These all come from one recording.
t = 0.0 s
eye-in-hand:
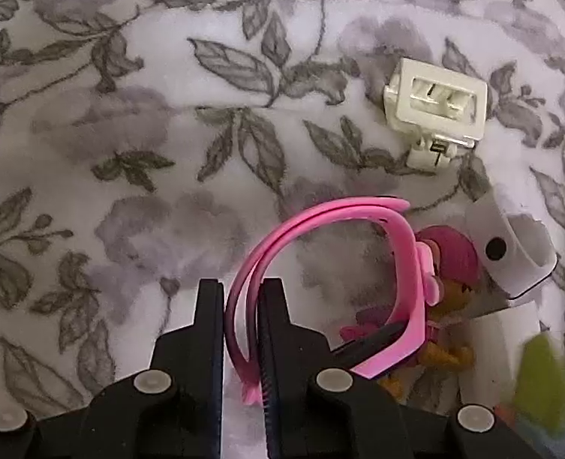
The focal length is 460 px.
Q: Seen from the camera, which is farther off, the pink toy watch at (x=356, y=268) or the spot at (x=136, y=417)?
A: The pink toy watch at (x=356, y=268).
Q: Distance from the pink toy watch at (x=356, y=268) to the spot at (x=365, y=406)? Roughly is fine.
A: 137 millimetres.
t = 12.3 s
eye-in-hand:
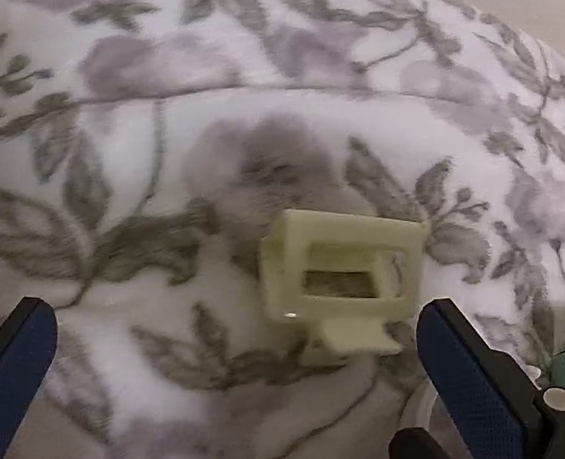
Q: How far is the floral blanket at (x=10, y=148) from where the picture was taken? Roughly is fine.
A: 145 millimetres.
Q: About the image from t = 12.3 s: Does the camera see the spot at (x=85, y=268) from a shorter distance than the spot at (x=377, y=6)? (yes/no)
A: Yes.
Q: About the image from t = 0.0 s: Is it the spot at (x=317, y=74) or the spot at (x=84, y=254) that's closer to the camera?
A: The spot at (x=84, y=254).
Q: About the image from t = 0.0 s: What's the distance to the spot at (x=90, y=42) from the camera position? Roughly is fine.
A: 227 millimetres.
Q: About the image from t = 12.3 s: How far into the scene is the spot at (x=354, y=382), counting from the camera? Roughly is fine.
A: 161 millimetres.
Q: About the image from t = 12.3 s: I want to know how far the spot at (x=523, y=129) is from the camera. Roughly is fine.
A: 247 millimetres.
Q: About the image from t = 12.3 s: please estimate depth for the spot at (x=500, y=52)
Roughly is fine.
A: 270 millimetres.
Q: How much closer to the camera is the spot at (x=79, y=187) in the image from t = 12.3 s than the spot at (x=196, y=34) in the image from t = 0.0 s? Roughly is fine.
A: 84 millimetres.
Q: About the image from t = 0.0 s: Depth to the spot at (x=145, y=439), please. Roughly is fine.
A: 72 millimetres.
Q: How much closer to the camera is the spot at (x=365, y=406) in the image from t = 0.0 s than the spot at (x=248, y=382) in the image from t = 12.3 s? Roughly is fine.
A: 71 millimetres.
